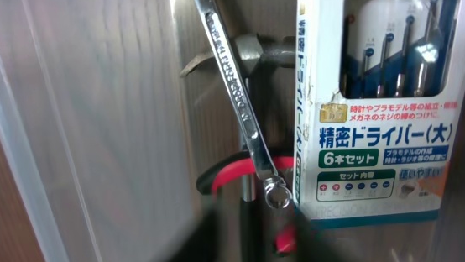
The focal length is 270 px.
(1) Do you know how far the fingertips are from the wrench? Use a full sentence.
Solution: The wrench is located 2.9 in from the end effector's fingertips.
(2) find the forward offset of the red pliers from the fingertips along the tool axis
Use a full sentence.
Solution: Measured along the approach axis, the fingertips are short of the red pliers by 2.3 in.
(3) remaining fingertip advance to the box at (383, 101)? Use a full sentence.
Solution: Counting only the direction the gripper points, the box is ahead of the jaw tips by 1.7 in.
(4) What is the two-direction offset between the gripper axis and the box? Use a full sentence.
Solution: The planar move that aligns the end effector with the box is 2.3 in right and 1.2 in up.
